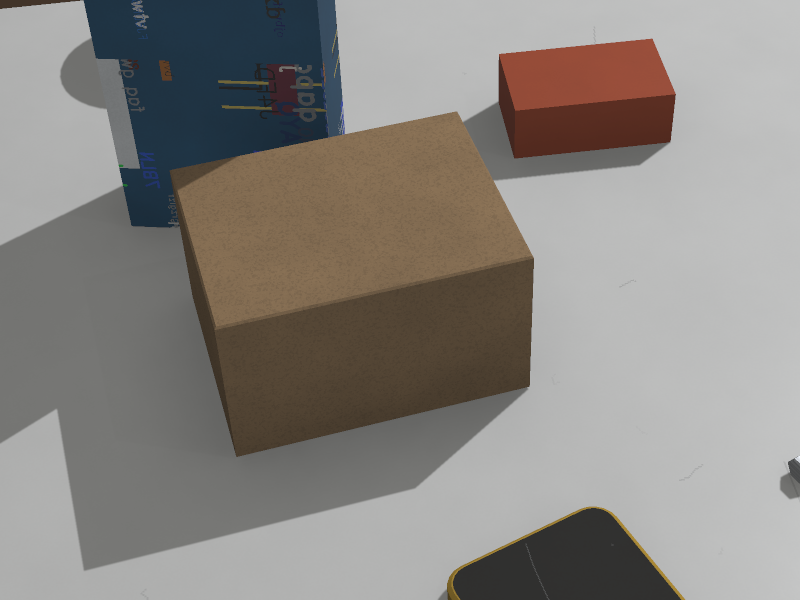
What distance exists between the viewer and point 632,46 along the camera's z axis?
0.708 meters

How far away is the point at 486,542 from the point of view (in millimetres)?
541

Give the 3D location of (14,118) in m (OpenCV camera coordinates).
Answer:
(-0.185, -0.087, 0.731)

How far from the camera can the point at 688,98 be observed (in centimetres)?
72.3

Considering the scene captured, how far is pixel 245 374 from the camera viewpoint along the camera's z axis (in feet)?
1.786

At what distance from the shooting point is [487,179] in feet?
1.893

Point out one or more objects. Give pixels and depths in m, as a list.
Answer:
- box (355, 280): 0.540 m

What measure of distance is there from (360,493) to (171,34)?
19.4 cm

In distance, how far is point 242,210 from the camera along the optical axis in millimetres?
569

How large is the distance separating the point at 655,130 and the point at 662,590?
0.253 meters

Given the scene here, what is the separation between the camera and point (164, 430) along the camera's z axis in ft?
1.919

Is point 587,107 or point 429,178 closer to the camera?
point 429,178

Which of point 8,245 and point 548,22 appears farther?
point 548,22

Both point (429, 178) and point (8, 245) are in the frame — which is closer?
point (429, 178)

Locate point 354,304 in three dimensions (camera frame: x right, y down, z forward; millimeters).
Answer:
(-16, 2, 536)

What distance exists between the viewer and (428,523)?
0.548m

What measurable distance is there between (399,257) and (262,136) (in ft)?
0.364

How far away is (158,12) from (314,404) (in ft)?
0.539
